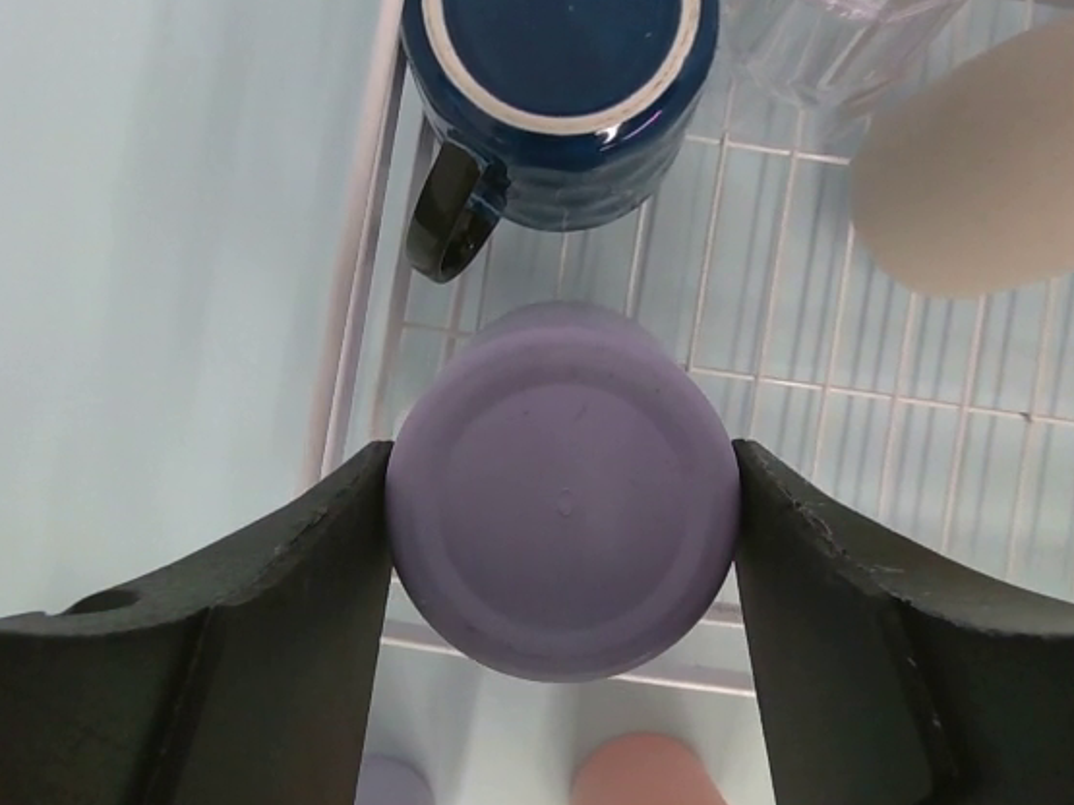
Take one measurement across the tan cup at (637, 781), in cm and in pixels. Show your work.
Actual span: about 5.5 cm
Endpoints: (575, 781), (711, 781)
Span in pixels = 711 - 575 = 136 px
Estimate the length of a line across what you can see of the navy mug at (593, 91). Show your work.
Actual span: about 7.2 cm
Endpoints: (420, 91), (699, 91)
Span in pixels = 699 - 420 = 279 px
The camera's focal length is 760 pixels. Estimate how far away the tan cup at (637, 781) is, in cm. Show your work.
Distance from the camera = focal length * actual span / span in pixels = 760 * 5.5 / 136 = 30.7 cm
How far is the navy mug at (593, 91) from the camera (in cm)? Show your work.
Distance from the camera = focal length * actual span / span in pixels = 760 * 7.2 / 279 = 19.6 cm
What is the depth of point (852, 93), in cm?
23.7
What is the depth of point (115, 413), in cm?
31.0
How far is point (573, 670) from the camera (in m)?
0.12
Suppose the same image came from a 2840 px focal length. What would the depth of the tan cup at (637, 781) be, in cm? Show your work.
Distance from the camera = focal length * actual span / span in pixels = 2840 * 5.5 / 136 = 114.9 cm
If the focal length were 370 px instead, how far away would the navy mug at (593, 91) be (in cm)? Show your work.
Distance from the camera = focal length * actual span / span in pixels = 370 * 7.2 / 279 = 9.5 cm
